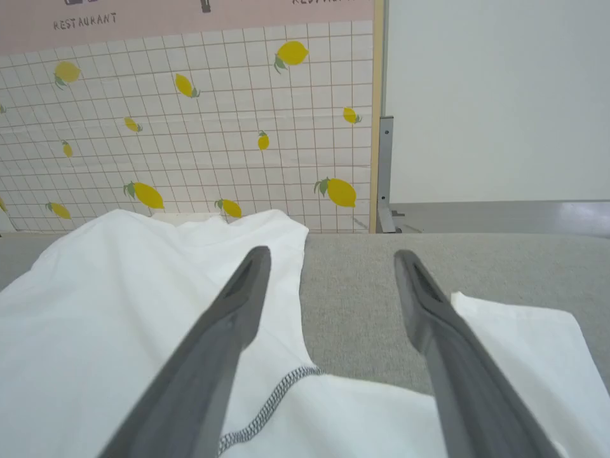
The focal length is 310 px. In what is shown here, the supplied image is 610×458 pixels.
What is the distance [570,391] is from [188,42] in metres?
0.901

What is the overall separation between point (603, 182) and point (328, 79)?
946 mm

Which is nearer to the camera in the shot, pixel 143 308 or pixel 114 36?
pixel 143 308

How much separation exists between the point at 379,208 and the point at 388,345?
2.515 feet

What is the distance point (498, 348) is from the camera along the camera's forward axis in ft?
0.716

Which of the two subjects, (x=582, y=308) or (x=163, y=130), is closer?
(x=582, y=308)

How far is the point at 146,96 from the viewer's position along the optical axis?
82.5 cm

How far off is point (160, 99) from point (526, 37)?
38.33 inches

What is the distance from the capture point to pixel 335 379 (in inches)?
8.23

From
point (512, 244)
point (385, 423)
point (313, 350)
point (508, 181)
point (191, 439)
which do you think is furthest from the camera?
point (508, 181)

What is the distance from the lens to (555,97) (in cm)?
83.0

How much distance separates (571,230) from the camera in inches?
39.91

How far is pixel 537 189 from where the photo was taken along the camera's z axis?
3.193 feet

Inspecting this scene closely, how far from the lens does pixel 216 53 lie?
74.6cm

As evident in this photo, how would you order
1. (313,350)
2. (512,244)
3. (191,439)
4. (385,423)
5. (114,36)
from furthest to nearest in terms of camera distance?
(114,36), (512,244), (313,350), (385,423), (191,439)

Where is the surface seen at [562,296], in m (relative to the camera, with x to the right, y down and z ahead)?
(0.240, 0.063, 0.275)

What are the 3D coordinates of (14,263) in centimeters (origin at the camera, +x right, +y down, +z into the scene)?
(-37.2, 4.4, 40.4)

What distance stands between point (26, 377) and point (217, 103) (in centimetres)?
72.0

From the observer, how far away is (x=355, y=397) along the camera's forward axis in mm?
196

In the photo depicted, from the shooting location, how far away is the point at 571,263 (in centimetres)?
32.0

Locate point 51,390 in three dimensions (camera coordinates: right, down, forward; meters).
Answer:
(-0.179, 0.113, 0.220)

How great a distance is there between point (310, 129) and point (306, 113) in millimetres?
40
